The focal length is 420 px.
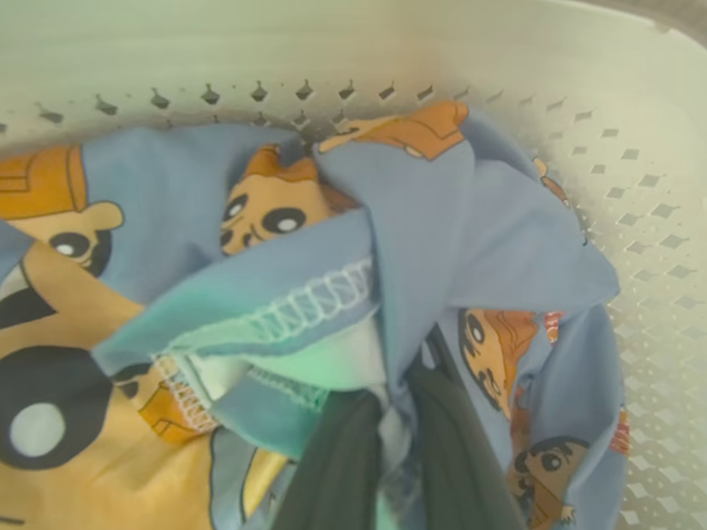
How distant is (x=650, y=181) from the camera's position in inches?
5.13

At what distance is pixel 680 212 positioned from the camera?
128mm

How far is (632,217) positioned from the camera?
0.467ft

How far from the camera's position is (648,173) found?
129 mm

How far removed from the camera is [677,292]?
0.14 m

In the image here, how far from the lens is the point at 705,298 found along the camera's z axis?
13.2 centimetres
